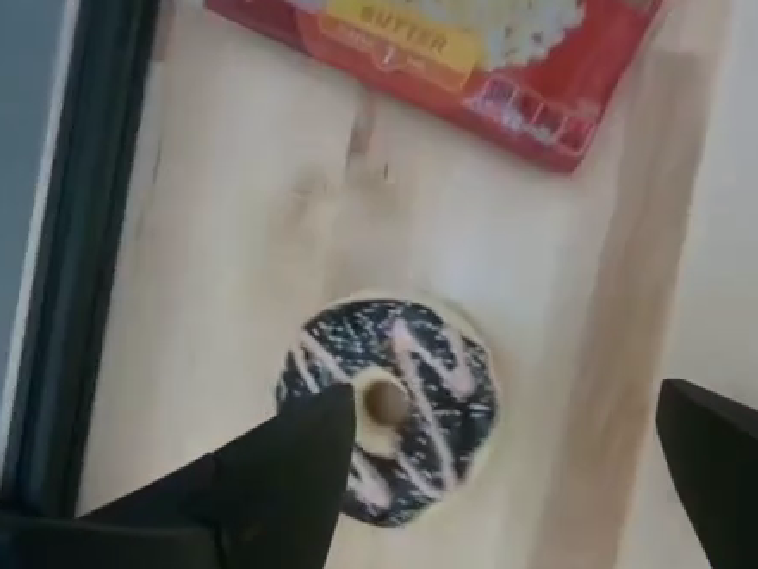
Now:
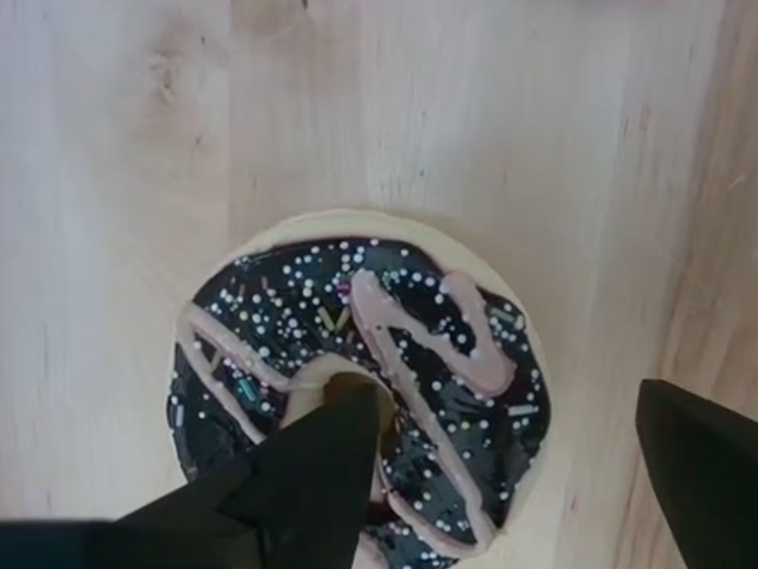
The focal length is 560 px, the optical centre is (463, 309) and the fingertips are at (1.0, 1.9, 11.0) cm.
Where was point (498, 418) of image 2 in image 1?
[466, 410]
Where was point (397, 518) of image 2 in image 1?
[399, 466]
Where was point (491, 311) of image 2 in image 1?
[468, 349]
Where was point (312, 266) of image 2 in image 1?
[372, 314]
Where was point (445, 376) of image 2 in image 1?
[437, 382]
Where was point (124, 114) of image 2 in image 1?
[272, 223]
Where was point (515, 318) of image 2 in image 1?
[481, 354]
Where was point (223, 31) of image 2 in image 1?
[337, 184]
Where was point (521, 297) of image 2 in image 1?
[488, 347]
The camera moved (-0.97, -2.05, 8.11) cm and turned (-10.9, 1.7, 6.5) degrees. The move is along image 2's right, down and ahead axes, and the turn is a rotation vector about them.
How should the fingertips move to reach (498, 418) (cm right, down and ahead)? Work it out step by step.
Match in image 1: (466, 410)
Lens distortion: small
Corrected for the turn = (466, 410) rotated by (10.9, -1.7, -6.5) degrees = (455, 303)
Disparity in y = 303 − 418 = -115 px
Pixels from centre = 303 − 309 = -6 px
Depth = (focal length × move down − pixels from centre × move ahead) ÷ disparity = (560 × (-2.05) − (-6) × 8.11) ÷ (-115) = (-1148 − (-48.66)) ÷ (-115) = -1099.34 ÷ (-115) = 9.6 cm
Right of the camera = (x − centre x) × depth ÷ focal length = (498 − 463) × 9.6 ÷ 560 = 0.6 cm
Down from the camera = (y − centre y) × depth ÷ focal length = (418 − 309) × 9.6 ÷ 560 = 1.9 cm
Offset = (right, down, depth) − fingertips = (0.6, 1.9, 9.6) − (1.0, 1.9, 11.0) = (-0.4, 0.0, -1.4) cm
Between the fingers? yes
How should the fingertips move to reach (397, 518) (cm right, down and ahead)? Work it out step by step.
Match in image 1: (399, 466)
Lens distortion: small
Corrected for the turn = (399, 466) rotated by (10.9, -1.7, -6.5) degrees = (396, 363)
Disparity in y = 363 − 518 = -155 px
Pixels from centre = 363 − 309 = 54 px
Depth = (focal length × move down − pixels from centre × move ahead) ÷ disparity = (560 × (-2.05) − 54 × 8.11) ÷ (-155) = (-1148 − 437.94) ÷ (-155) = -1585.94 ÷ (-155) = 10.2 cm
Right of the camera = (x − centre x) × depth ÷ focal length = (397 − 463) × 10.2 ÷ 560 = -1.2 cm
Down from the camera = (y − centre y) × depth ÷ focal length = (518 − 309) × 10.2 ÷ 560 = 3.8 cm
Offset = (right, down, depth) − fingertips = (-1.2, 3.8, 10.2) − (1.0, 1.9, 11.0) = (-2.2, 1.9, -0.8) cm
Between the fingers? maybe
